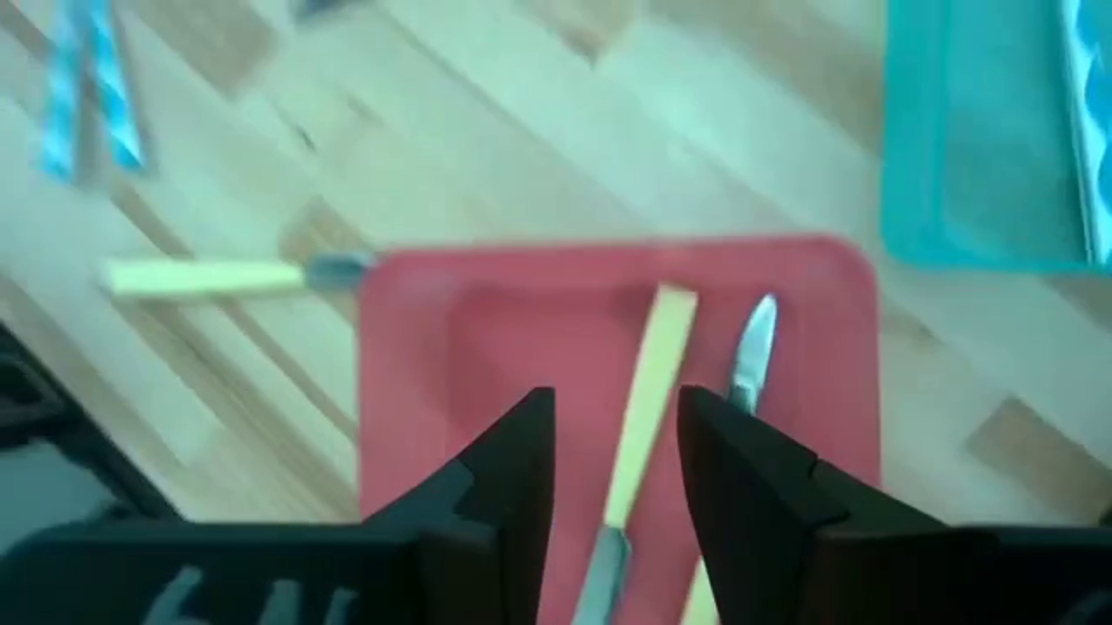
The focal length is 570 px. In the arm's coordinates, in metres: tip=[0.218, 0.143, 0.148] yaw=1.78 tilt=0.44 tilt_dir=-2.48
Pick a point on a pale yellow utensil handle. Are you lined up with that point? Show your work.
Pale yellow utensil handle: pixel (673, 304)
Spot straight below the gripper: (648, 369)
Gap right in the picture ≈ 0.010 m
Gap up in the picture ≈ 0.029 m
Picture right, in the arm's axes = (cos(yaw), sin(yaw)) = (cos(1.78), sin(1.78)) = (-0.208, 0.978)
Picture up, in the arm's axes = (-sin(yaw), cos(yaw)) = (-0.978, -0.208)
Move = gap right * picture right + gap up * picture up = 0.010 * (-0.208, 0.978) + 0.029 * (-0.978, -0.208) = (-0.030, 0.004) m
Target = tip + move = (0.218, 0.143) + (-0.030, 0.004) = (0.188, 0.147) m
Distance to move = sqrt((-0.030)^2 + 0.004^2) = 0.030 m
Lined up (within 0.02 m)? 0.030 >= 0.02, so no
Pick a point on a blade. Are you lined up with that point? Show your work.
Blade: pixel (754, 346)
Spot straight below the gripper: (648, 369)
Gap right in the picture ≈ 0.045 m
Gap up in the picture ≈ 0.010 m
Picture right, in the arm's axes = (cos(yaw), sin(yaw)) = (cos(1.78), sin(1.78)) = (-0.208, 0.978)
Picture up, in the arm's axes = (-sin(yaw), cos(yaw)) = (-0.978, -0.208)
Move = gap right * picture right + gap up * picture up = 0.045 * (-0.208, 0.978) + 0.010 * (-0.978, -0.208) = (-0.019, 0.042) m
Target = tip + move = (0.218, 0.143) + (-0.019, 0.042) = (0.199, 0.185) m
Distance to move = sqrt((-0.019)^2 + 0.042^2) = 0.046 m
Lined up (within 0.02 m)? 0.046 >= 0.02, so no
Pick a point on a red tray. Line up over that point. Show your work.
Red tray: pixel (492, 322)
Spot straight below the gripper: (648, 369)
Gap right in the picture ≈ -0.075 m
Gap up in the picture ≈ 0.020 m
Picture right, in the arm's axes = (cos(yaw), sin(yaw)) = (cos(1.78), sin(1.78)) = (-0.208, 0.978)
Picture up, in the arm's axes = (-sin(yaw), cos(yaw)) = (-0.978, -0.208)
Move = gap right * picture right + gap up * picture up = -0.075 * (-0.208, 0.978) + 0.020 * (-0.978, -0.208) = (-0.004, -0.078) m
Target = tip + move = (0.218, 0.143) + (-0.004, -0.078) = (0.214, 0.065) m
Distance to move = sqrt((-0.004)^2 + (-0.078)^2) = 0.078 m
Lined up before moving (within 0.02 m)? 0.078 >= 0.02, so no
